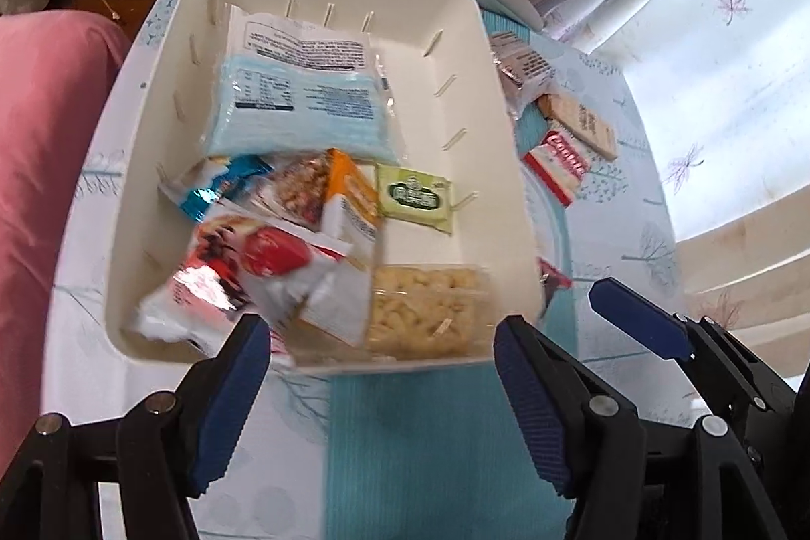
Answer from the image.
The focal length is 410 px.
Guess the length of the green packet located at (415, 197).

The real-world length of the green packet located at (415, 197) comes to approximately 0.061 m.

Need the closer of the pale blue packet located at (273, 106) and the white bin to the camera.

Between the white bin and the pale blue packet located at (273, 106), the nearer to the camera turns out to be the pale blue packet.

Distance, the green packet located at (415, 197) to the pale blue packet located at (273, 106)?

The straight-line distance between the green packet located at (415, 197) and the pale blue packet located at (273, 106) is 0.126 m.

